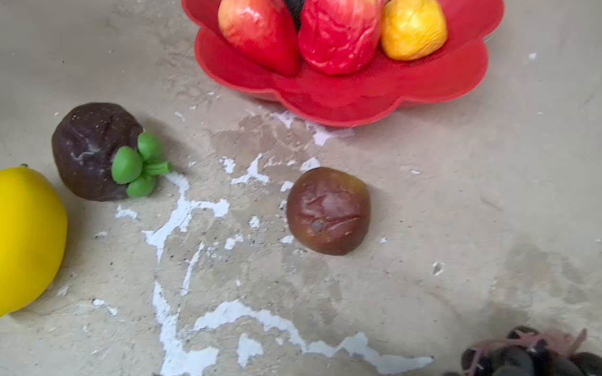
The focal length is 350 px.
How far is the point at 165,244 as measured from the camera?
0.24 metres

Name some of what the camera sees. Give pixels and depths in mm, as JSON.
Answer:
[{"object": "small yellow pear", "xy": [413, 22], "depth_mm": 283}]

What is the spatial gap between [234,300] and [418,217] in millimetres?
136

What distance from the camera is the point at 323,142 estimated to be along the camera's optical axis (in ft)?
0.93

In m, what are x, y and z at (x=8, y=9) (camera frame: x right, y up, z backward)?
(-0.304, 0.173, -0.372)

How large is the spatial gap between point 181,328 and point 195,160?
0.382ft

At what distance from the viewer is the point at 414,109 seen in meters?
0.30

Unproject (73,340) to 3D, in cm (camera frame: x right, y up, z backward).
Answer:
(-13.8, -8.7, -21.4)

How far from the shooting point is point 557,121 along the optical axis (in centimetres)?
29.0

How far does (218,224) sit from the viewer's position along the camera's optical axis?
0.820 feet

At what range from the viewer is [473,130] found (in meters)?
0.29

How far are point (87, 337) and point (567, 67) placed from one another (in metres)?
0.43

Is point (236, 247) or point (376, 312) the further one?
point (236, 247)

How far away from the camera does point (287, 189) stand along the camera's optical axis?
262mm

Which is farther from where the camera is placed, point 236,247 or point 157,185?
point 157,185

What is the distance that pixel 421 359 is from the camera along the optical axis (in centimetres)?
20.6

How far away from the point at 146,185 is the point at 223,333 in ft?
0.35

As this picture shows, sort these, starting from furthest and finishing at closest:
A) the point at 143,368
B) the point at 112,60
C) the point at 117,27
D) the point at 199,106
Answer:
the point at 117,27 → the point at 112,60 → the point at 199,106 → the point at 143,368
